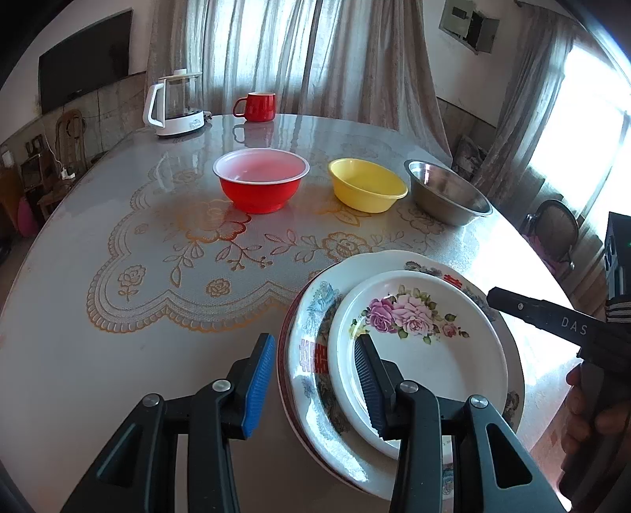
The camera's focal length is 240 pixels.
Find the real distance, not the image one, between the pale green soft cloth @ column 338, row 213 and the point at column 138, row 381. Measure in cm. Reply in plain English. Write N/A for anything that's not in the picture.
N/A

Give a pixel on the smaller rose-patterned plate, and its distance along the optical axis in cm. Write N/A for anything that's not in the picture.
column 426, row 355, 17.2 centimetres

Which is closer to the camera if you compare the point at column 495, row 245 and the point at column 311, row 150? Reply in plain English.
Looks like the point at column 495, row 245.

